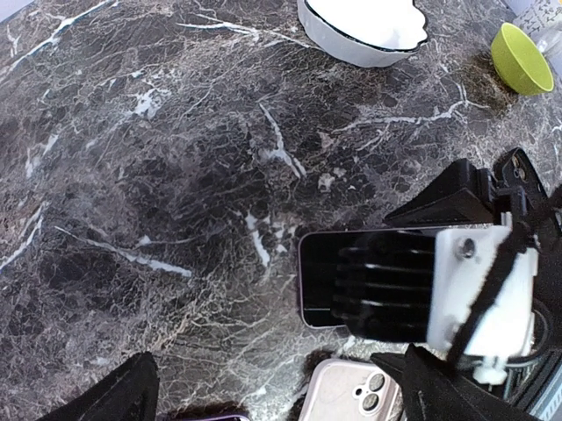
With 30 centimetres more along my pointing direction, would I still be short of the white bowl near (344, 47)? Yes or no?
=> No
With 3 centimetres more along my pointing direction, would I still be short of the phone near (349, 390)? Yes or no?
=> Yes
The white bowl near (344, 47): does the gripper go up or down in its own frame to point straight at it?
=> Up
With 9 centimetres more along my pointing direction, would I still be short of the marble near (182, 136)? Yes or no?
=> Yes
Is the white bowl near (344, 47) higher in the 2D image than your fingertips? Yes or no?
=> Yes
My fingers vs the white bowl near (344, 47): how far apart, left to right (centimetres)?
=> Right: 5.8 centimetres
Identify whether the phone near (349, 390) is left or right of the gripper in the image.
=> Right
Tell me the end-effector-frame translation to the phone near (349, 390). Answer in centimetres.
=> Right: 5.6 centimetres / down: 11.9 centimetres / forward: 6.4 centimetres
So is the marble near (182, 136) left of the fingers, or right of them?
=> Left
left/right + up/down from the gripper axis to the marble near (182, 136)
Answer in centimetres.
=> Left: 7.4 centimetres / up: 5.0 centimetres
